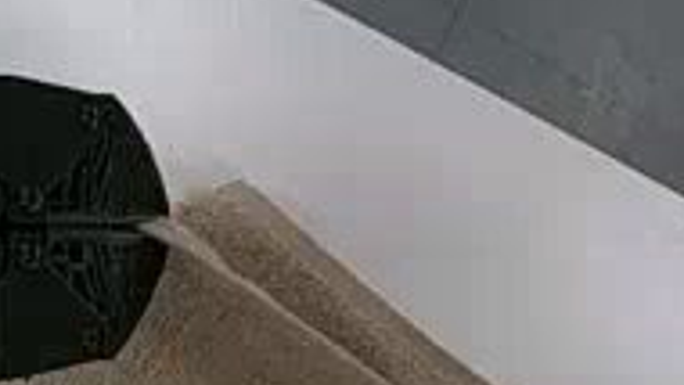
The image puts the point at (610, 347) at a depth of 324 mm.
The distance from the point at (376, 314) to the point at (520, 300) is 68 mm.
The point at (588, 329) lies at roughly 325 mm from the camera.
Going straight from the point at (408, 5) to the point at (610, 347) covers 1162 mm.
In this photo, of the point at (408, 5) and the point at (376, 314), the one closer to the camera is the point at (376, 314).
